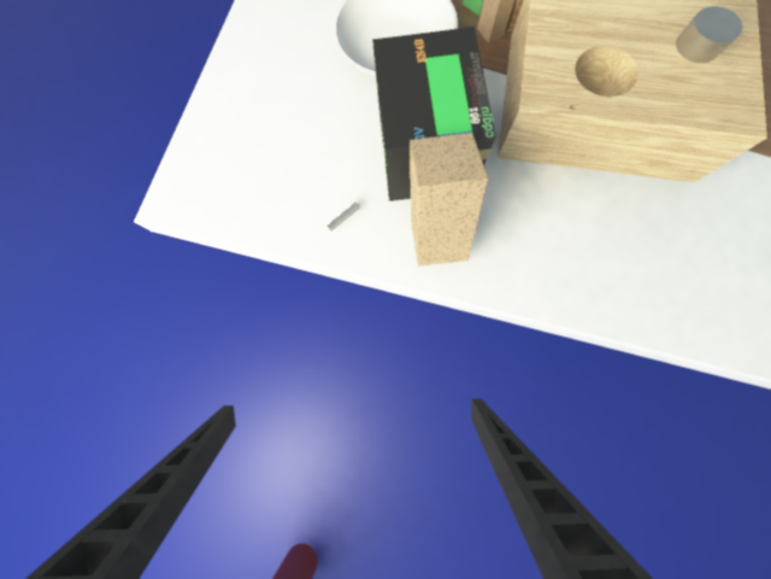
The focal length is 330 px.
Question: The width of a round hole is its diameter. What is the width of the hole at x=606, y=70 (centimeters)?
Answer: 5.0 cm

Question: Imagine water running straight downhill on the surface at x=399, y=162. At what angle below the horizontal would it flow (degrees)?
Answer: 90 degrees

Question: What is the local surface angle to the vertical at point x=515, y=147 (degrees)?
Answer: 0 degrees

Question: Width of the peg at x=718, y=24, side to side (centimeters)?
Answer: 3.5 cm

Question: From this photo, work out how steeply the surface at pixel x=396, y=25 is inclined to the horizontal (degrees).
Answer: 0 degrees

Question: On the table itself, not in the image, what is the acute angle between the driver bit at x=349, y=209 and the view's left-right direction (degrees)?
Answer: 41 degrees

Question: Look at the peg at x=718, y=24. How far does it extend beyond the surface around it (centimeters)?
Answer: 1.8 cm

